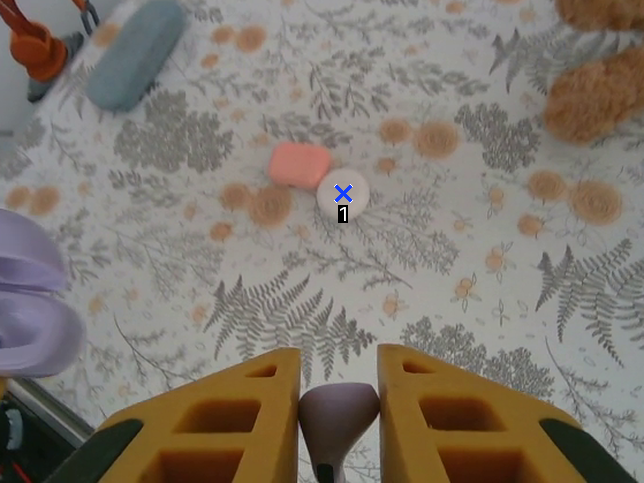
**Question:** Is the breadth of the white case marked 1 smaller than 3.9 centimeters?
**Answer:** No

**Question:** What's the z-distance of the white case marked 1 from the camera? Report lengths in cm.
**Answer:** 41.6

